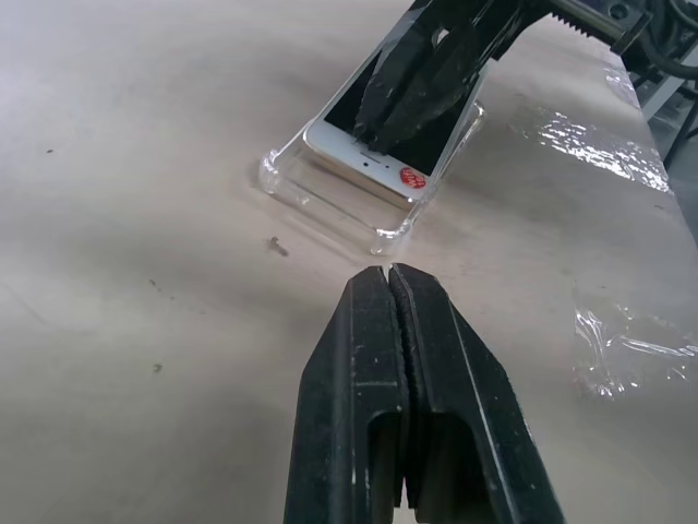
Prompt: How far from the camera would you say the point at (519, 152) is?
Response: 219 mm.

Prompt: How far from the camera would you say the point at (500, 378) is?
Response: 64 mm.

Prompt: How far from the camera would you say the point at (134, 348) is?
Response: 111 mm.

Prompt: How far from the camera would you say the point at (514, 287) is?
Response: 159 mm.

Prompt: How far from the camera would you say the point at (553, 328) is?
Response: 151 mm.

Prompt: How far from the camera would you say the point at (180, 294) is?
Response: 124 mm.

